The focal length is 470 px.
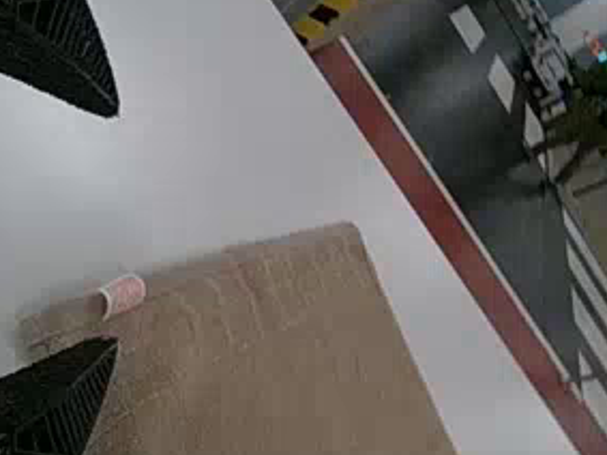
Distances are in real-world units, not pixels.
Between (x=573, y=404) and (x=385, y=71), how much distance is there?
2.68 m

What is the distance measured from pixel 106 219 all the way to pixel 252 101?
21.7 cm

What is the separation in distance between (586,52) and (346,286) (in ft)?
41.26

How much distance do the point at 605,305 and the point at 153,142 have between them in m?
6.17

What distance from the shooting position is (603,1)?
1015.5cm

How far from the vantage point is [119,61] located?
348 millimetres

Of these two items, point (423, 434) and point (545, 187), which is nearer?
point (423, 434)

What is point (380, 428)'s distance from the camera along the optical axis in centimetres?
38.9

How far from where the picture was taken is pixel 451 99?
4.28 m

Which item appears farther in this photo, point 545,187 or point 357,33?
point 545,187

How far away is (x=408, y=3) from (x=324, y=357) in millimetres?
5008

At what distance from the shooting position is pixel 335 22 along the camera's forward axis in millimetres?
2274

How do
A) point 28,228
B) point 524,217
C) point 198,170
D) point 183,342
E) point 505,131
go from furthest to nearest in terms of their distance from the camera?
point 505,131
point 524,217
point 198,170
point 183,342
point 28,228

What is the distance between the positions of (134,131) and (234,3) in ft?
0.84

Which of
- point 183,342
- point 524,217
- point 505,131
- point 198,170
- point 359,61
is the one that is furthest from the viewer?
point 505,131

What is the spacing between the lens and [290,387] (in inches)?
13.23

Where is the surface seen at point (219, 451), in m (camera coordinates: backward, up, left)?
(-0.263, -0.127, 0.048)

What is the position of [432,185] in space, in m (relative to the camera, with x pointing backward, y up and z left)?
(-3.003, 0.270, -0.829)

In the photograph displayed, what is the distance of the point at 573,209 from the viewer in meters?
6.42

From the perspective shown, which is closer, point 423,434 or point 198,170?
point 198,170

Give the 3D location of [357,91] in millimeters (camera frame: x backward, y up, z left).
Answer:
(-2782, 817, -320)

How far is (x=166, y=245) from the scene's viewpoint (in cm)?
31.1

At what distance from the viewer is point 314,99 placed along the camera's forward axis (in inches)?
21.50
